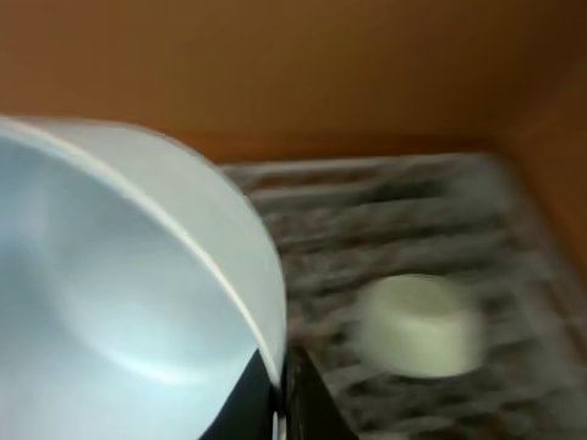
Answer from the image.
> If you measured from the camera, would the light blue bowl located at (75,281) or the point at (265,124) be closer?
The closer one is the light blue bowl located at (75,281).
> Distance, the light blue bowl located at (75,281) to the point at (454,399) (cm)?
About 42 cm apart.
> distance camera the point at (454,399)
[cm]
The point at (454,399) sits about 43 cm away.
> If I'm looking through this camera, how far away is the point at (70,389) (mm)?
The depth is 128 mm.
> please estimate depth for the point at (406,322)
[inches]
That's 14 in.
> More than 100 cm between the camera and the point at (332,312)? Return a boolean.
false
